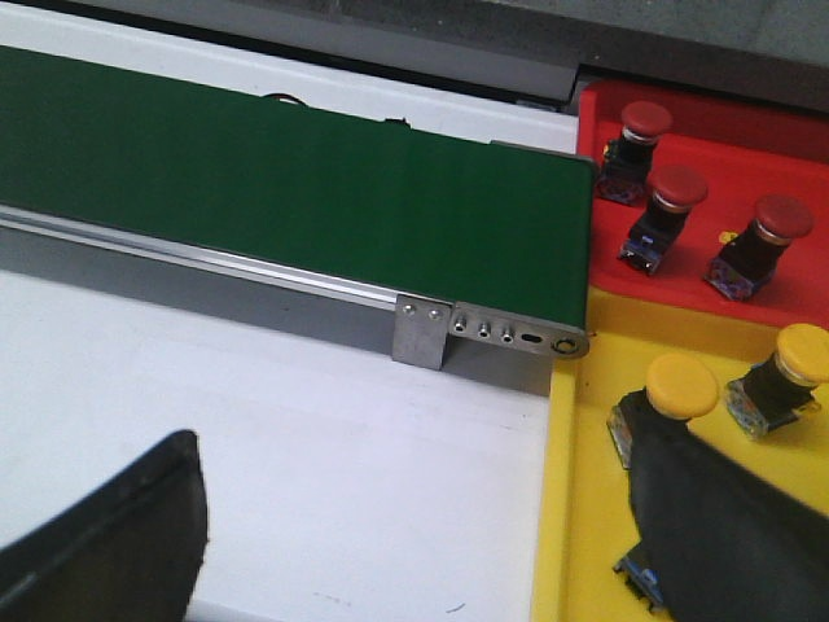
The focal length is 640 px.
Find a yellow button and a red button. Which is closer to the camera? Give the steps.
Yellow button: pixel (680, 385), depth ~ 33.3 cm
Red button: pixel (643, 117), depth ~ 47.7 cm
Depths: 33.3 < 47.7
Closer: yellow button
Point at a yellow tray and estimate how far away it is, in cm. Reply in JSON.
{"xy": [586, 528], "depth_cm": 36.0}
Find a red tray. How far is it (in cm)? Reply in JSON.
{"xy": [753, 152], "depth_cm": 58.5}
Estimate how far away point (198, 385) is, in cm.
40.1
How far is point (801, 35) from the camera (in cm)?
53.4
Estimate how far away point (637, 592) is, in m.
0.34
